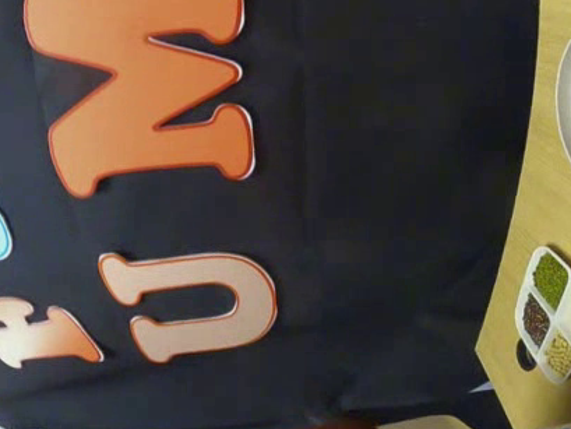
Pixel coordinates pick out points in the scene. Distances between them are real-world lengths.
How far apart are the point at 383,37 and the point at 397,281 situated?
0.522 meters

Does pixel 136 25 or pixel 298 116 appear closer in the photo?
pixel 136 25

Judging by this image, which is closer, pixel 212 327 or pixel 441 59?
pixel 441 59

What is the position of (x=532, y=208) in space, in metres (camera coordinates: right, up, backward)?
(0.368, 0.018, -0.598)

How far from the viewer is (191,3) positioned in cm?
55.1

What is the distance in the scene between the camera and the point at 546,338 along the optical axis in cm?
53.7

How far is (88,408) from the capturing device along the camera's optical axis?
103.8cm

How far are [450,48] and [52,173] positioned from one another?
0.667 m

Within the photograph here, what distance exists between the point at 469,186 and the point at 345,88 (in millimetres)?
300

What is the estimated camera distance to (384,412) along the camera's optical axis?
100.2 cm

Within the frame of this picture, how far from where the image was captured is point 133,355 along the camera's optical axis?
0.919 m

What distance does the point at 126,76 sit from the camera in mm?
598

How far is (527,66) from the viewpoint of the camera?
0.618m

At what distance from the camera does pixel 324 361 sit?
3.237 feet

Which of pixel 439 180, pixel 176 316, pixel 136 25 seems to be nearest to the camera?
pixel 136 25

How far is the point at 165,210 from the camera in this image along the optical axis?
72.1 centimetres

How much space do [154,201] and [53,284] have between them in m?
0.311

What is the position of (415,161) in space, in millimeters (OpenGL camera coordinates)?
(211, 102, -708)

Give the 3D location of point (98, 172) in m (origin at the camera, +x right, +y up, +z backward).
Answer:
(-0.300, 0.082, -0.674)

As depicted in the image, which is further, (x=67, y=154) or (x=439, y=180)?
(x=439, y=180)

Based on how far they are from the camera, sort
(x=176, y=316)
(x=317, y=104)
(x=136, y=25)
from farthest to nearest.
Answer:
(x=176, y=316) → (x=317, y=104) → (x=136, y=25)

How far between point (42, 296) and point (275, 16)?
0.734 metres

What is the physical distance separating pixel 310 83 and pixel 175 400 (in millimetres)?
891
